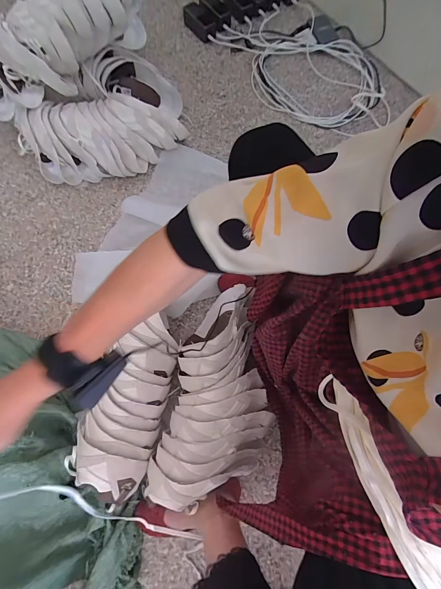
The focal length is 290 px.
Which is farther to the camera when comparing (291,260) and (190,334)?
(190,334)

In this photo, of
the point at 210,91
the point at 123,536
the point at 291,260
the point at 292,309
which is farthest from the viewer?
the point at 210,91

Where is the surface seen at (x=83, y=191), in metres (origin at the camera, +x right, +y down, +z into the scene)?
(-0.396, -0.294, 0.875)

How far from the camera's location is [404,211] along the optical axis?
0.620ft

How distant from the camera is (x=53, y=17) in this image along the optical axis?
703mm

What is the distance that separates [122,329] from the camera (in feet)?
0.93

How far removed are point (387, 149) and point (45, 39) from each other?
0.88 meters

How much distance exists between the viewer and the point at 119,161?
33.40 inches

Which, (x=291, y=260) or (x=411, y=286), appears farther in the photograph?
(x=291, y=260)

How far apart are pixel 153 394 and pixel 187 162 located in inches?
26.28

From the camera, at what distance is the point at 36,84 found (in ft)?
2.68

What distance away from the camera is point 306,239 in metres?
0.23

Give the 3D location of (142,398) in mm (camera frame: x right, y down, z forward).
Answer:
(-157, 212, 577)

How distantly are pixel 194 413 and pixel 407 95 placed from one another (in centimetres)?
118.1

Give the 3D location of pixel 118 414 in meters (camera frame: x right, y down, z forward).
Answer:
(-0.200, 0.236, 0.559)

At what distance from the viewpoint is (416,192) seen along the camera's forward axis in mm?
179

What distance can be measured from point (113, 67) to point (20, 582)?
1.17 meters

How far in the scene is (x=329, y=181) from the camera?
214 mm

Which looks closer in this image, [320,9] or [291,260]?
[291,260]

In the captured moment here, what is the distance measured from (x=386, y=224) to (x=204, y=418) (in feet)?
1.58

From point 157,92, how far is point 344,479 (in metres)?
1.05

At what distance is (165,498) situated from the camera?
52.1 centimetres

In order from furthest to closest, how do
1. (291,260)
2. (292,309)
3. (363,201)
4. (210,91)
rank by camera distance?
(210,91) > (292,309) > (291,260) > (363,201)
